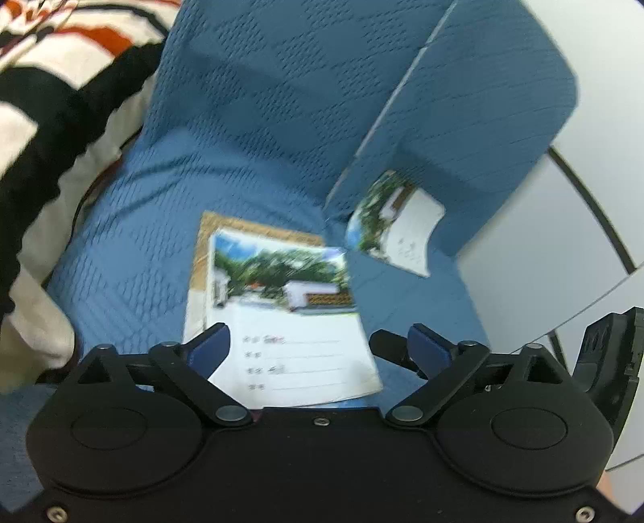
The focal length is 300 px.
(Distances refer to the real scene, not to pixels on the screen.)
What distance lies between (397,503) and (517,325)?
0.724 meters

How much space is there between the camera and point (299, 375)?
285mm

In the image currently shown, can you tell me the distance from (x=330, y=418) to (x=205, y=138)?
50.8 cm

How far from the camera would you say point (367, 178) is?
1.616ft

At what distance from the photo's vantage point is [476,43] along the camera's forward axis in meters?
0.330

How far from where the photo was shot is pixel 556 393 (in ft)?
0.175

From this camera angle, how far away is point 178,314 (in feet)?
1.000

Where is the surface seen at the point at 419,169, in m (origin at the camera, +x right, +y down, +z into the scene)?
(0.180, -0.151, 0.512)

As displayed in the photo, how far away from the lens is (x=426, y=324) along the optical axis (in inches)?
19.76

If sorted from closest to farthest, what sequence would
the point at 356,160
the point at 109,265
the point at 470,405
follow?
the point at 470,405 < the point at 109,265 < the point at 356,160

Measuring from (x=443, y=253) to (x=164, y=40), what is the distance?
0.751 m

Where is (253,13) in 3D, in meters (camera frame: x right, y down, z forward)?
(-0.096, -0.344, 0.320)

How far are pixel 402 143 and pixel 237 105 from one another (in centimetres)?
27.3

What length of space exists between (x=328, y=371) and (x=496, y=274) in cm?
56.3

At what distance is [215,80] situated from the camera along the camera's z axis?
0.391 meters

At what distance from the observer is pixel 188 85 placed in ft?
1.276

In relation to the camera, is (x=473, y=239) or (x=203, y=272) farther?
(x=473, y=239)

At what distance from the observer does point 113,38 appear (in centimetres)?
28.2

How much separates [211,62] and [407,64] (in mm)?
299

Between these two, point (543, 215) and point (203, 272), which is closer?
point (203, 272)

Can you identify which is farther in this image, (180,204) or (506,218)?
(506,218)

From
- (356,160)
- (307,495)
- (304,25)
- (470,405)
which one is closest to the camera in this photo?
(307,495)

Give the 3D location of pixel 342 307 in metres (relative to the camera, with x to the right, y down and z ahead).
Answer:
(0.027, 0.067, 0.367)
